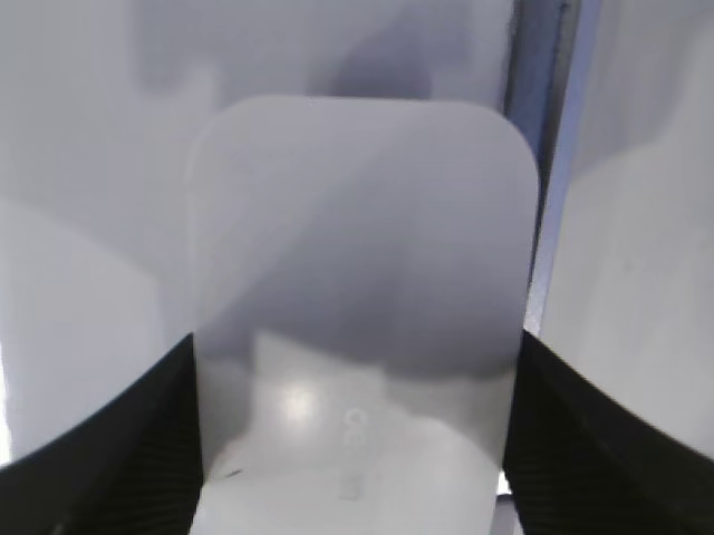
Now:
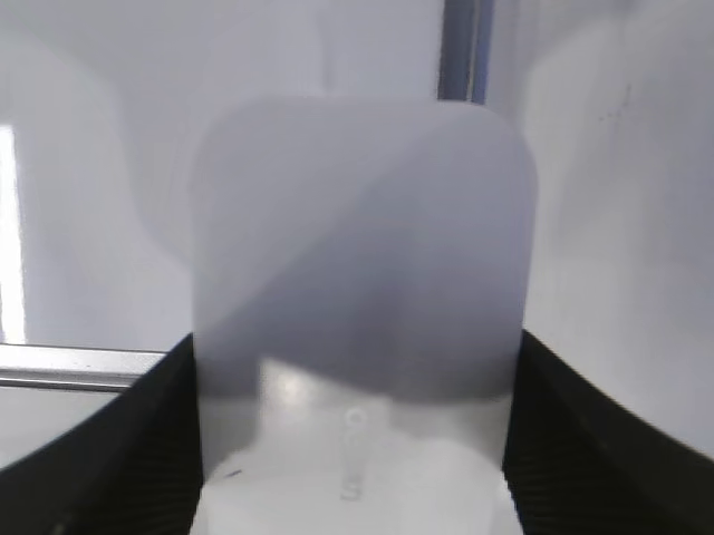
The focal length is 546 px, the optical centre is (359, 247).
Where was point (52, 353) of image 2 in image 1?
out of view
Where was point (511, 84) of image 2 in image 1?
[585, 182]
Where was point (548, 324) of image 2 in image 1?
hidden
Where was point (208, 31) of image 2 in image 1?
[136, 102]
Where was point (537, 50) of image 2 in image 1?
[626, 135]
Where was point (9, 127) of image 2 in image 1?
out of view
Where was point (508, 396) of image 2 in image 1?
on the gripper
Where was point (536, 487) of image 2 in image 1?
on the gripper
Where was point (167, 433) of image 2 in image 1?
on the gripper
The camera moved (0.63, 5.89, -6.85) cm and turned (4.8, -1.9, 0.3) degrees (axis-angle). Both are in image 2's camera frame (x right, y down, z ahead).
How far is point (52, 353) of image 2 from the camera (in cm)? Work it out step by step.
Same point in image 1: out of view, so can't triangulate
Depth by eye ≈ 23.9 cm
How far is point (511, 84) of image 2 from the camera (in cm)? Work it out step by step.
Same point in image 1: (585, 182)
Lens distortion: small
Corrected for the turn = (585, 182) rotated by (-4.8, 1.9, -0.3) degrees = (605, 226)
Disparity in y = 226 - 84 = 142 px
Pixels from centre = 226 - 247 = -21 px
Depth = (focal length × move down - pixels from centre × move ahead) / disparity = (546 × 5.89 - (-21) × (-6.85)) / 142 = (3215.94 - 143.85) / 142 = 3072.09 / 142 = 21.6 cm
